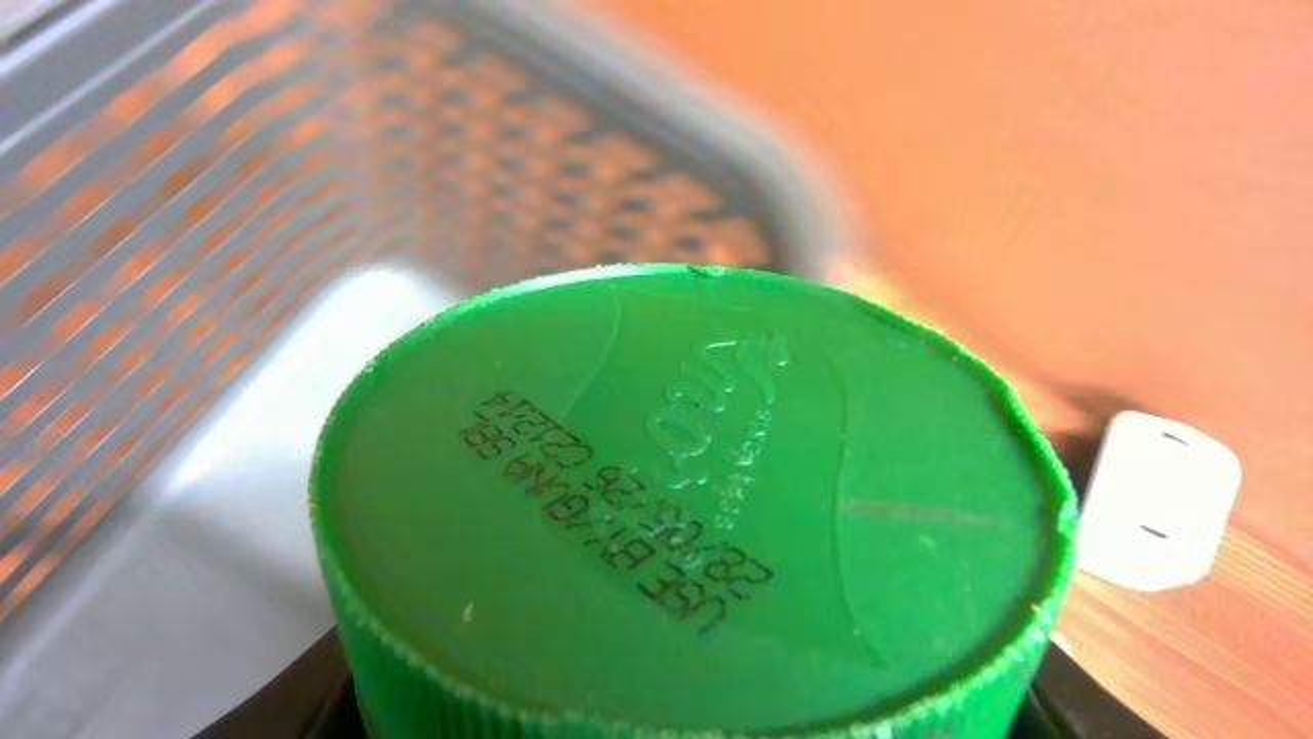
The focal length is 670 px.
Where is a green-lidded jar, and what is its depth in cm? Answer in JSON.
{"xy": [694, 501], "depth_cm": 6.8}
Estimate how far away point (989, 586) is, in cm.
6.1
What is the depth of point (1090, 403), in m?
0.632
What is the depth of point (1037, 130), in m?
0.470
